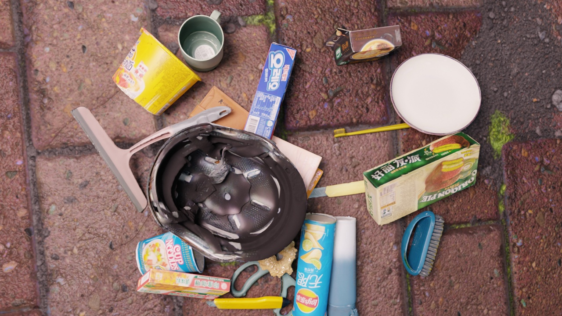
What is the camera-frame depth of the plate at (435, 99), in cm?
86.7
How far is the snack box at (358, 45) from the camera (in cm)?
82.4
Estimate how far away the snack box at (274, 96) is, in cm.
80.2
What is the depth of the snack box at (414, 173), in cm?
84.1
